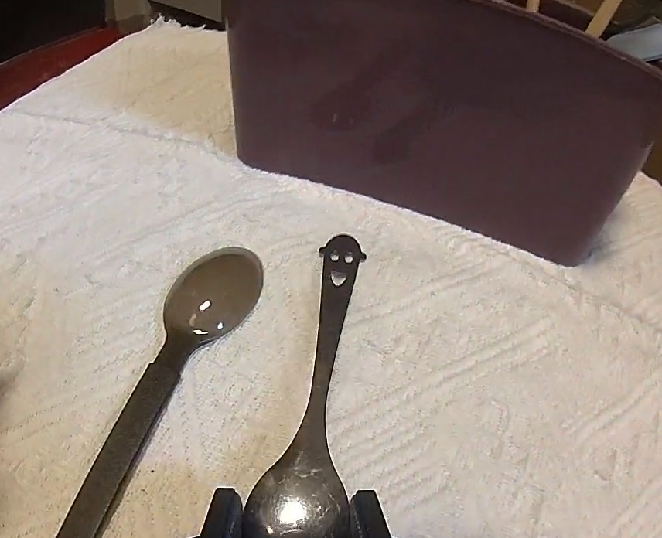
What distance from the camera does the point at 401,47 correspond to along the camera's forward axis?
166mm

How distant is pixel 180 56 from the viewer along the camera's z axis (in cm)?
33.5

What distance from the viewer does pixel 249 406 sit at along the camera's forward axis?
14.3cm

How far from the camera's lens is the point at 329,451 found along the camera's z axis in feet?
0.43

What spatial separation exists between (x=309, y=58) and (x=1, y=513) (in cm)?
19.8

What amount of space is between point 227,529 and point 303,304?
94 millimetres

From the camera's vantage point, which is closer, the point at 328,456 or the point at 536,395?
the point at 328,456

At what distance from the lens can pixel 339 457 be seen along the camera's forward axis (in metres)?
0.14

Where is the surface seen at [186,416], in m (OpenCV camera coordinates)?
(-0.045, 0.045, 0.138)

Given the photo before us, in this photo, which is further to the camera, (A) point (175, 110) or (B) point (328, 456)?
(A) point (175, 110)

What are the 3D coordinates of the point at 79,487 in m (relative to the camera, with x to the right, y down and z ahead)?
(-0.076, 0.063, 0.118)

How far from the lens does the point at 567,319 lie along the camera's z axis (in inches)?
7.22

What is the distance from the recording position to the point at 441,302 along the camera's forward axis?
0.594ft

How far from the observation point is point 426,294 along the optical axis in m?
0.18

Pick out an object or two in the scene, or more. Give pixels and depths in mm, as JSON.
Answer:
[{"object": "white textured cloth", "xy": [561, 410], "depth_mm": 153}, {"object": "longer spoon", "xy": [213, 301], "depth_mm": 170}, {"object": "purple utensil caddy", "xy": [431, 107], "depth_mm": 180}]

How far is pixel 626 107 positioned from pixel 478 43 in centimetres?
5.9

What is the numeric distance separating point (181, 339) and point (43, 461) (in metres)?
0.06

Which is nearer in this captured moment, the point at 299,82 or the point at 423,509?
the point at 423,509
